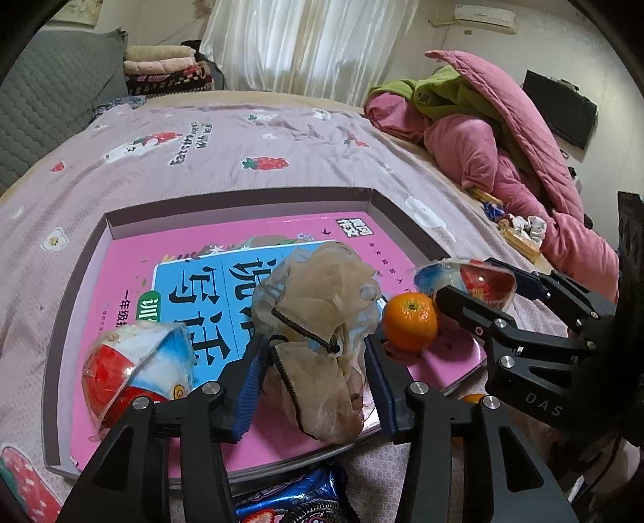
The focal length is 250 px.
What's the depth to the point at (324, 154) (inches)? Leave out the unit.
16.8

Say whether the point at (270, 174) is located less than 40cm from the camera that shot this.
Yes.

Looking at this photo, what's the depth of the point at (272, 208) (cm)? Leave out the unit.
24.8

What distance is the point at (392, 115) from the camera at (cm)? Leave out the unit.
74.7

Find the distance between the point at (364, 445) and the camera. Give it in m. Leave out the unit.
0.110

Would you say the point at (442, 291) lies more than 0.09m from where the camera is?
Yes.

